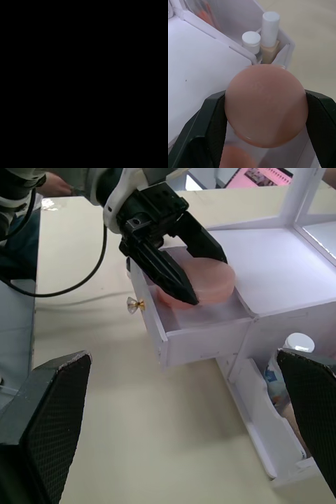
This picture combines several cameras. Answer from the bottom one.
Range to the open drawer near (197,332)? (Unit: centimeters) The camera is 24.2 centimeters from the open drawer near (197,332).
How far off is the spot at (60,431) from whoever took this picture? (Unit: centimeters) 7.1 centimeters from the camera.
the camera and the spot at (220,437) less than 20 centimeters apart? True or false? False.
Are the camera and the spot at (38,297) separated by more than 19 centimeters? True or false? True.
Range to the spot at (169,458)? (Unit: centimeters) Approximately 28.2 centimeters.
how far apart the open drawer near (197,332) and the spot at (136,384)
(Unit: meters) I get 0.130 meters.
